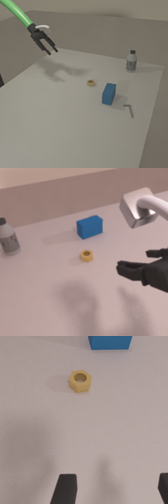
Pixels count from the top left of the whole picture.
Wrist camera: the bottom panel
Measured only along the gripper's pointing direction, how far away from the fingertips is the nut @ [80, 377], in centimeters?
It's 26.5 centimeters.

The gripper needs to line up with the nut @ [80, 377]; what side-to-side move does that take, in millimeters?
About 51 millimeters to the left.

